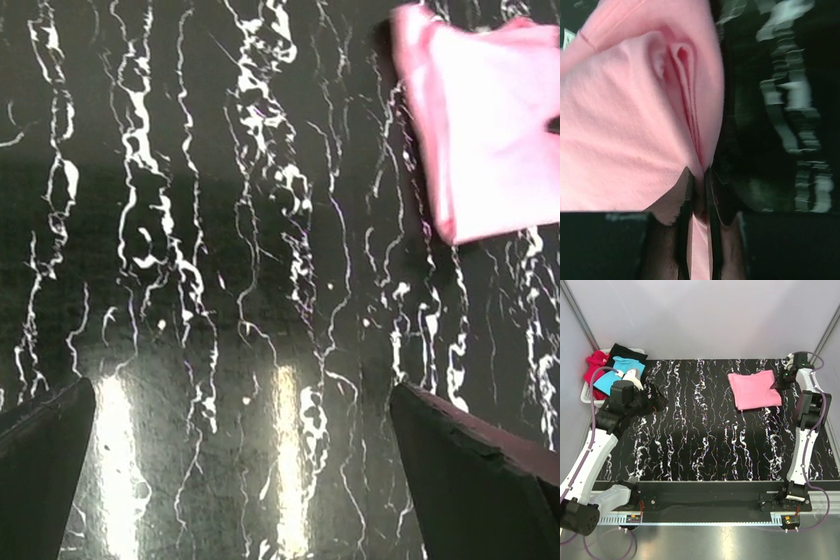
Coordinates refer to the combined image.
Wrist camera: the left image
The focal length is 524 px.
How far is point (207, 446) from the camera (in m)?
0.40
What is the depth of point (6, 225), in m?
0.35
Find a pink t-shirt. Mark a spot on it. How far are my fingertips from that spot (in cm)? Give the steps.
Where the fingertips would meet: pixel (243, 394), depth ≈ 14.9 cm
Pink t-shirt: pixel (496, 129), depth ≈ 52.6 cm
Forward = object depth − fingertip depth = 52.6 − 14.9 = 37.7 cm
Right of the fingertips ≈ 25.2 cm
Down from the fingertips ≈ -22.0 cm
Total distance = √(forward² + right² + down²) = √(37.7² + 25.2² + (-22.0)²) = 50.4 cm
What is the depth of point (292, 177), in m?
0.45
